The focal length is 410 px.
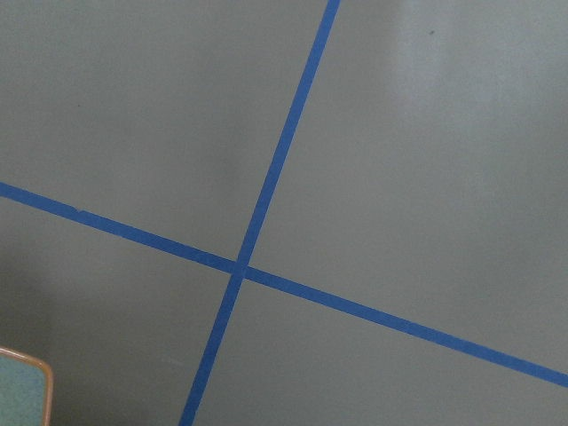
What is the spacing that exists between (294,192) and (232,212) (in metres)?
0.052

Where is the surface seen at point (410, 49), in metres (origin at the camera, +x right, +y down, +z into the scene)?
(0.109, -0.143, 0.356)

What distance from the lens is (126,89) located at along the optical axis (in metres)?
0.333

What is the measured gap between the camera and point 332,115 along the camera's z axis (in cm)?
34.5

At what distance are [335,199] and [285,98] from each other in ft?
0.307

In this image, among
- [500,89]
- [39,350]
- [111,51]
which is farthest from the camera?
[500,89]

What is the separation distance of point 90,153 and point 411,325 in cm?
29.2

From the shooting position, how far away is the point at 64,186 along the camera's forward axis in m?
0.322

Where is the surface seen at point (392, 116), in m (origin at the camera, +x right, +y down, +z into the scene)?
(0.092, -0.083, 0.349)

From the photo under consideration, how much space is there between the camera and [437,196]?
34.6 centimetres

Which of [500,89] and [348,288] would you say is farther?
[500,89]

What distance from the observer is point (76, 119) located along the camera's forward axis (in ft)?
1.074

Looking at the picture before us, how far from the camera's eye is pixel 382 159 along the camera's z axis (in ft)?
1.132

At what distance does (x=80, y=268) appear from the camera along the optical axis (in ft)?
1.040

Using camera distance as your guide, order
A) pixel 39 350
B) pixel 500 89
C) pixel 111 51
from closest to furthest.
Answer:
pixel 39 350, pixel 111 51, pixel 500 89

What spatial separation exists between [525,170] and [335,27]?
206mm

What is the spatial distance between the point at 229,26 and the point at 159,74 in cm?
7.1

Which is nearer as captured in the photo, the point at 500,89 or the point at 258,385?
the point at 258,385

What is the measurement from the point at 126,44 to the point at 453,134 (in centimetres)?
28.3

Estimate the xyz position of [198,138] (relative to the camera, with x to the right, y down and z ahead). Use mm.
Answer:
(-69, -61, 334)

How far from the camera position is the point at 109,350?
1.027 feet

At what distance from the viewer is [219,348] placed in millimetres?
320
